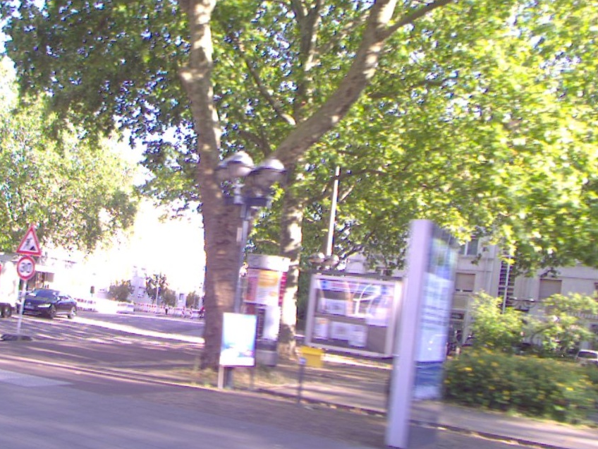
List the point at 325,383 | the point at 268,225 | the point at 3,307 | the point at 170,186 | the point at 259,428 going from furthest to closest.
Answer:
the point at 268,225 → the point at 170,186 → the point at 3,307 → the point at 325,383 → the point at 259,428

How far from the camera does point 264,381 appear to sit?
13.2 meters

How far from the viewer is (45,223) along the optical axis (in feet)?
195

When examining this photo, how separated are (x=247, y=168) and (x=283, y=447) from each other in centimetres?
579

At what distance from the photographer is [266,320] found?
17.8m

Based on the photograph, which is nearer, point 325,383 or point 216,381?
point 216,381

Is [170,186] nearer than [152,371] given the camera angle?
No

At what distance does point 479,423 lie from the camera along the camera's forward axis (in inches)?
430

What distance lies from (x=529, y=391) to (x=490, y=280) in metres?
48.8

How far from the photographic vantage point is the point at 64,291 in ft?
223

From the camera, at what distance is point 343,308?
1043 cm

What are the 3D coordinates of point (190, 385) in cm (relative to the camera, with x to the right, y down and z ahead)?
(-186, 265, 1161)

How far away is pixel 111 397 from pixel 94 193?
45916 millimetres

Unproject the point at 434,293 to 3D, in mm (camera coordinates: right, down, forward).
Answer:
(1462, 743, 7905)

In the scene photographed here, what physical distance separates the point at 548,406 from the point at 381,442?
18.3 feet

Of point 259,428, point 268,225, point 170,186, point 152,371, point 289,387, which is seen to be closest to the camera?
point 259,428

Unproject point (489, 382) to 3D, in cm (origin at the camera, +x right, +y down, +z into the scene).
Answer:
(336, 273, 1275)

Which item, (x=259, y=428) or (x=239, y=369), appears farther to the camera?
(x=239, y=369)

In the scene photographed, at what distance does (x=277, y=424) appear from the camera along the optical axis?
819 cm

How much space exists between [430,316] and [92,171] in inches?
1995

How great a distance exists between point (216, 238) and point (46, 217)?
49.5m

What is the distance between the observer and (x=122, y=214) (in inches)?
2156

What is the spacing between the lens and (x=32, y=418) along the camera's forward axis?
6.73m
